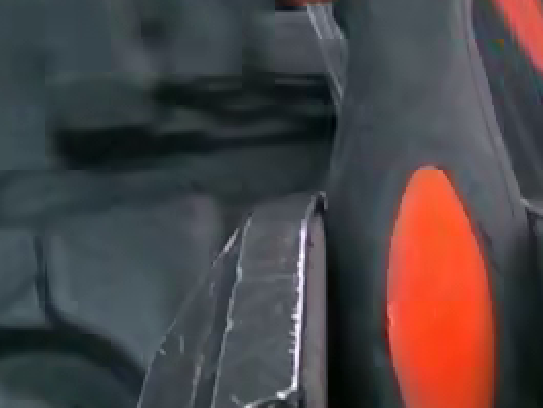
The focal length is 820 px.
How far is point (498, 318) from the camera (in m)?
0.079
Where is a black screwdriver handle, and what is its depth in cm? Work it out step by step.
Location: (425, 204)
Opposite edges: (329, 191), (516, 184)
Span in pixels = √((516 - 329)² + (191 - 184)²) = 187 px
True span ≈ 2.0 cm
Distance from the camera = focal length · true span / span in pixels = 820 · 2.0 / 187 = 8.8 cm
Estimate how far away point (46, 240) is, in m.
0.162
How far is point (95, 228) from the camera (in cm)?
16.3
